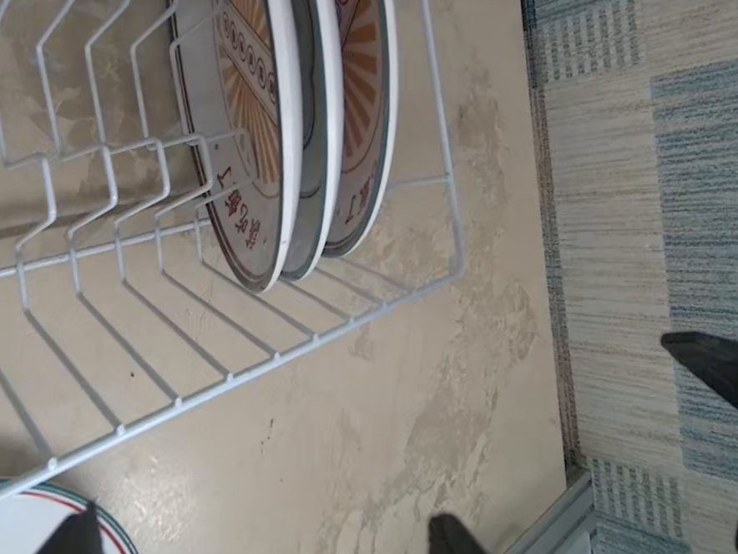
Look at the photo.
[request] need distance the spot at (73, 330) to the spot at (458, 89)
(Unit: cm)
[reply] About 41.9 centimeters
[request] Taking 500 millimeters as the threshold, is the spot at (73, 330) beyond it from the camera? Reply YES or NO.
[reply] NO
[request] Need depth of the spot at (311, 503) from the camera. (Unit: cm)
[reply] About 42.7 centimeters
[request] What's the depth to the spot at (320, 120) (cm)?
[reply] About 19.3 centimeters
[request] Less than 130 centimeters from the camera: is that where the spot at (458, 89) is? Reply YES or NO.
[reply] YES
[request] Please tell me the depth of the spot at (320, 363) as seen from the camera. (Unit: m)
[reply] About 0.429 meters
